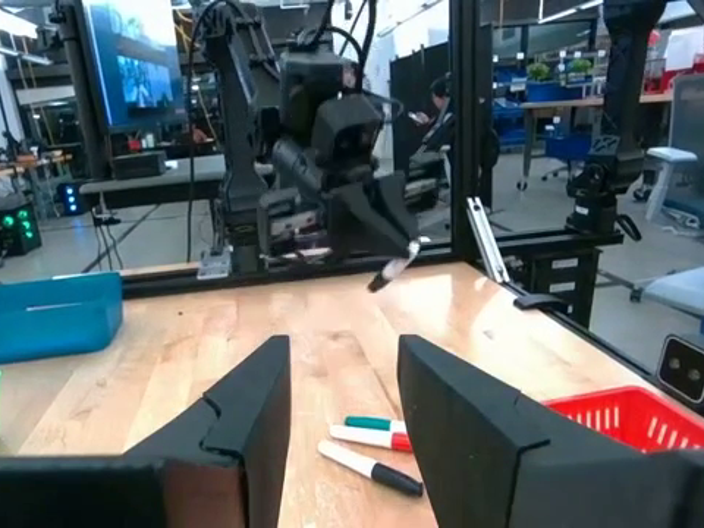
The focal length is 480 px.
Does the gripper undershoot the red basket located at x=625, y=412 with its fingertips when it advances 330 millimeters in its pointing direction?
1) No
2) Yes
1)
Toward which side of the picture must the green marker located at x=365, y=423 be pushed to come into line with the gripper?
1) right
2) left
2)
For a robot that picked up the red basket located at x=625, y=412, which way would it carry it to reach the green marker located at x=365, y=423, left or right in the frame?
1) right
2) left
2)
